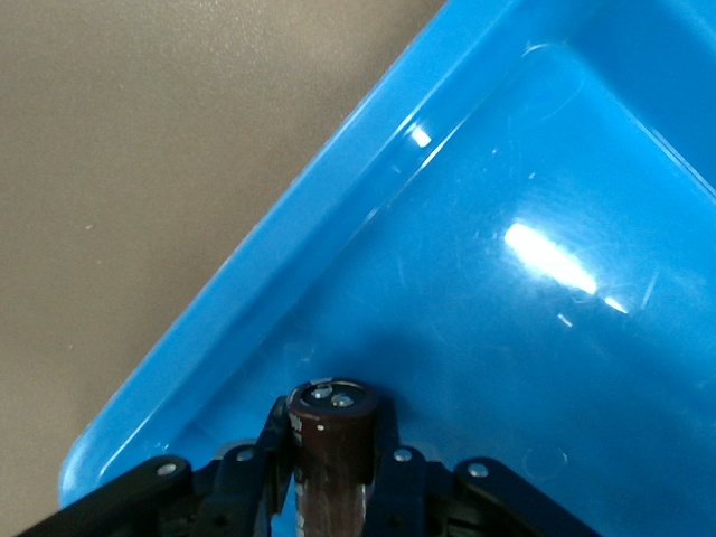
Input: Need depth of the electrolytic capacitor near (333, 416) from the camera. Measure in cm. Roughly is fine. Answer in JSON.
Output: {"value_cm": 13}
Input: Need depth of the point at (218, 159) from the camera. Measure in cm. Roughly is fine. Answer in JSON.
Output: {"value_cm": 15}
Input: Need depth of the tray floor near (527, 335) from the camera. Measure in cm. Roughly is fine. Answer in JSON.
Output: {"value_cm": 15}
Input: Need depth of the point at (403, 192) from the camera. Measure in cm. Roughly is fine. Answer in JSON.
Output: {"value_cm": 15}
